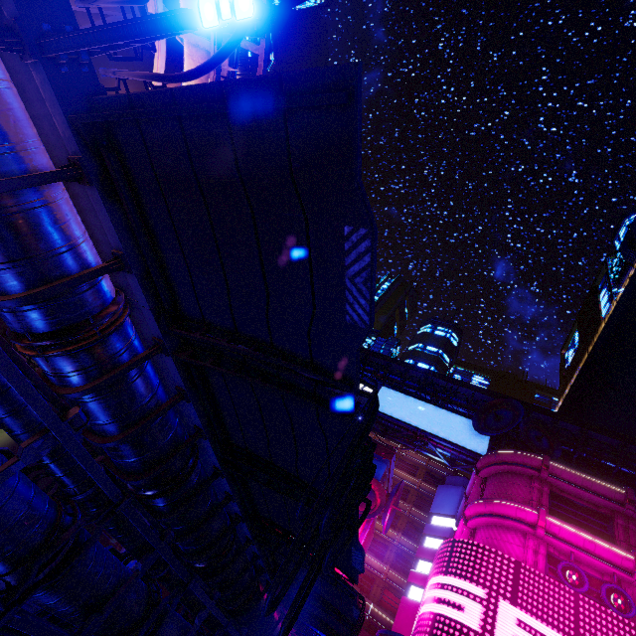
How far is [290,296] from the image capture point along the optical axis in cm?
468

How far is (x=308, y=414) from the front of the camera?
6.20 meters

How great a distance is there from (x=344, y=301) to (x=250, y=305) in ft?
6.35

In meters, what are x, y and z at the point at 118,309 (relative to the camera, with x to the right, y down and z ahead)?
(-3.82, -0.16, 6.09)

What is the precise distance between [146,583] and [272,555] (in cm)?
576

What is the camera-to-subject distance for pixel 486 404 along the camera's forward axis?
33.0 m

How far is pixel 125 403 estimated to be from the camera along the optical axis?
22.0 feet

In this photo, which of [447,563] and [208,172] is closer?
[208,172]

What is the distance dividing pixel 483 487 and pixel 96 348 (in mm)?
31556

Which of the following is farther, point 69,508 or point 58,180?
point 69,508

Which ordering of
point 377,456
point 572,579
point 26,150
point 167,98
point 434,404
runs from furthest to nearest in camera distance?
point 434,404
point 377,456
point 572,579
point 26,150
point 167,98

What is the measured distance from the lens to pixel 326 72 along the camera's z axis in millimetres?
2824

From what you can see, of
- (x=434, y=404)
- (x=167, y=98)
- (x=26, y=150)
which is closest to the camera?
(x=167, y=98)

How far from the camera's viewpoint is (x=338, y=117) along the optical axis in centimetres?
296

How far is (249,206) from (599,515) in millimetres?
32253

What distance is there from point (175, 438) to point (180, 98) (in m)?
7.46

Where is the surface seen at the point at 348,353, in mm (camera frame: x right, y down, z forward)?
(436, 507, 4574)

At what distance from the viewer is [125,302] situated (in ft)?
22.1

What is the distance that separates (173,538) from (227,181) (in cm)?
948

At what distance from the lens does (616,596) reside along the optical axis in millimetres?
18516

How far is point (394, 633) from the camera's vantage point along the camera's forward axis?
702 inches

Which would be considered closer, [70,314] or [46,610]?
[70,314]

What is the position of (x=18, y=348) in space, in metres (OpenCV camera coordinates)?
(-5.33, 0.54, 5.66)
